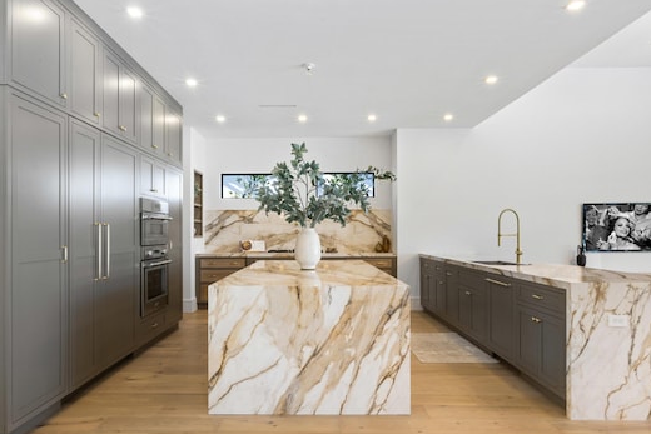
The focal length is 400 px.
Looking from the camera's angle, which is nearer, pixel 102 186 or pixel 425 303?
pixel 102 186

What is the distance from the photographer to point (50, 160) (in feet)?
7.67

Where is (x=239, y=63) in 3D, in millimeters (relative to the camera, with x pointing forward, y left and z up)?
(3544, 765, 1357)

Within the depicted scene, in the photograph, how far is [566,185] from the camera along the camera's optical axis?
586 cm

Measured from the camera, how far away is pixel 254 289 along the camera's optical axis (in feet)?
7.88

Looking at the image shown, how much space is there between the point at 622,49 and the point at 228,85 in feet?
16.3

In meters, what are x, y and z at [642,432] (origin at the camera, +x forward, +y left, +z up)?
(2.31, -1.81, -1.23)

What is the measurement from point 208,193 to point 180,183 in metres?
1.62

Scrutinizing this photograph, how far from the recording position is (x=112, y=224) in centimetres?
302

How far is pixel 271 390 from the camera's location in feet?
7.91

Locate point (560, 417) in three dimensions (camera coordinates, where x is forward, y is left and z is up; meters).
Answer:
(2.50, -1.46, -1.25)

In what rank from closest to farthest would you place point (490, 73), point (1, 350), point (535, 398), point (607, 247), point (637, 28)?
1. point (1, 350)
2. point (535, 398)
3. point (490, 73)
4. point (637, 28)
5. point (607, 247)

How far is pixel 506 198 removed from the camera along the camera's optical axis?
588cm

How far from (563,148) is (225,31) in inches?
199

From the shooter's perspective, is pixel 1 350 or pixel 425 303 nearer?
pixel 1 350

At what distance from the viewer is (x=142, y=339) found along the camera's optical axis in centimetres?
355

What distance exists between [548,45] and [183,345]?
4.28 m

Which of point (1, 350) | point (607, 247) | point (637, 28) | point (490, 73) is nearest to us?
point (1, 350)

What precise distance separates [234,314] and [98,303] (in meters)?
1.18

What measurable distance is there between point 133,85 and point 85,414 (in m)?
2.65

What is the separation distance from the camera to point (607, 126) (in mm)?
5886

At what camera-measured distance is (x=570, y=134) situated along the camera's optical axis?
5890 millimetres

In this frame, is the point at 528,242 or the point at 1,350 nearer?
the point at 1,350
